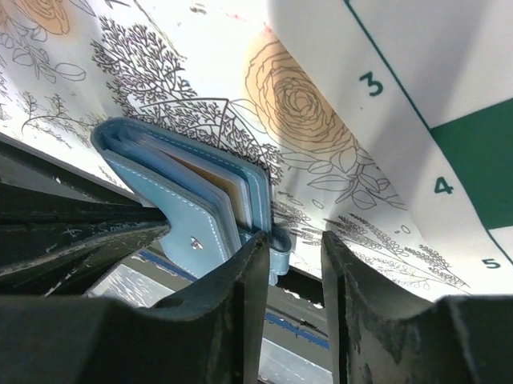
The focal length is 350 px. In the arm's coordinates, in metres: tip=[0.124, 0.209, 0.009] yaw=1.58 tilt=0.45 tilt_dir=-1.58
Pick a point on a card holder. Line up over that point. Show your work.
Card holder: pixel (190, 179)
Spot straight below the gripper: (302, 225)
Error right in the picture ≈ -0.040 m
Error up in the picture ≈ 0.027 m
Picture right, in the arm's axes = (cos(yaw), sin(yaw)) = (cos(1.58), sin(1.58)) = (-0.009, 1.000)
Picture up, in the arm's axes = (-sin(yaw), cos(yaw)) = (-1.000, -0.009)
Move = error right · picture right + error up · picture up = -0.040 · (-0.009, 1.000) + 0.027 · (-1.000, -0.009) = (-0.027, -0.040) m
New position = tip + move = (0.124, 0.209) + (-0.027, -0.040) = (0.097, 0.169) m
Length of the move = √((-0.027)² + (-0.040)²) = 0.048 m
Lined up before the move (within 0.02 m)? 0.048 ≥ 0.02, so no
